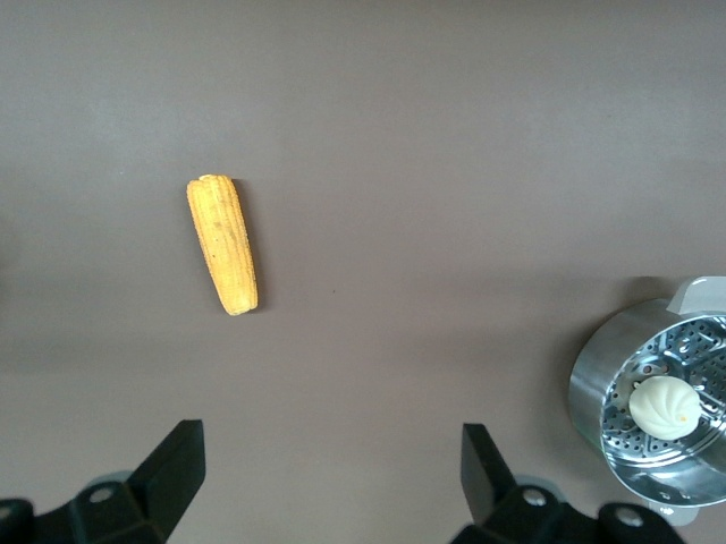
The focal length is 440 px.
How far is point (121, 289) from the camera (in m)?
0.520
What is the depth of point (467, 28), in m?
0.477
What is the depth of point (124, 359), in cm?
53.7
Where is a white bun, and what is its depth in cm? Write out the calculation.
Pixel: (667, 406)
Endpoints: (653, 377), (677, 439)
Apparent size = √((677 − 653)² + (439 − 377)²) = 66 px
Actual size ≈ 8.0 cm
Distance = focal length × actual size ÷ apparent size = 440 × 8.0 ÷ 66 = 53.3 cm
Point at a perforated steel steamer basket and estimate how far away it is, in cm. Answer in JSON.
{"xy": [600, 385], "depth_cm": 49.1}
